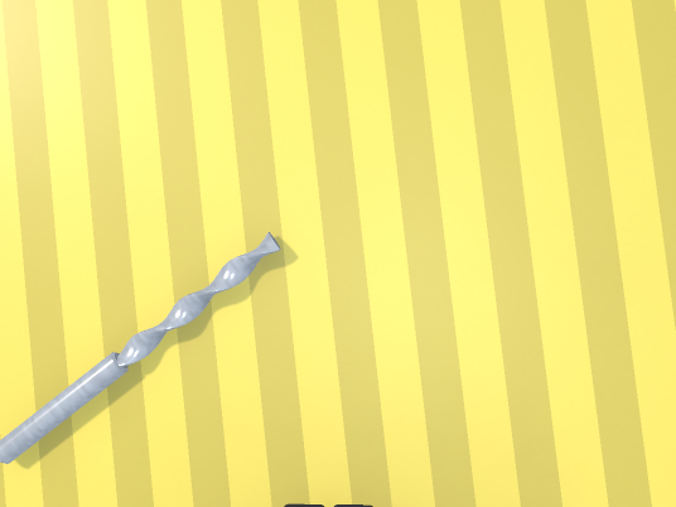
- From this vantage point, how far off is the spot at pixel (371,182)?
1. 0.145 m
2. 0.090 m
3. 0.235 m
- 1. 0.145 m
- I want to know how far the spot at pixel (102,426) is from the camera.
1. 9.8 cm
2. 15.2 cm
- 2. 15.2 cm
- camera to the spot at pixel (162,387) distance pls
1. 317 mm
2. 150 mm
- 2. 150 mm
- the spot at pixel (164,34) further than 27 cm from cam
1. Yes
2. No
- 2. No
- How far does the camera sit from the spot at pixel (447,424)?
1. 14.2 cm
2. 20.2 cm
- 1. 14.2 cm
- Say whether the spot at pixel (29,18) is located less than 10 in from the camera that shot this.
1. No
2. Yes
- 2. Yes
